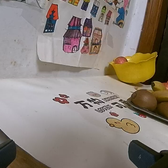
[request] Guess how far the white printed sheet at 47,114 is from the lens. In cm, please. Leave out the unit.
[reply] 26
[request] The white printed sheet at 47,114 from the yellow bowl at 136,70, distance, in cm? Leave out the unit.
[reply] 48
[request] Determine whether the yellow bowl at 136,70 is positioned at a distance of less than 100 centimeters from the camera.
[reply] Yes
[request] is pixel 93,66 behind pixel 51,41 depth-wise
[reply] Yes
